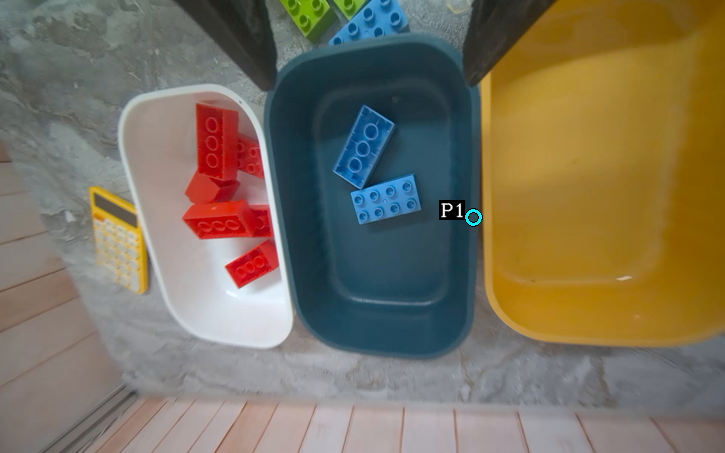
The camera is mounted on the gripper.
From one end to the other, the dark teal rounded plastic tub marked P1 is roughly 24.5 cm.
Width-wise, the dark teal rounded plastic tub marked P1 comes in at 16.4 cm.
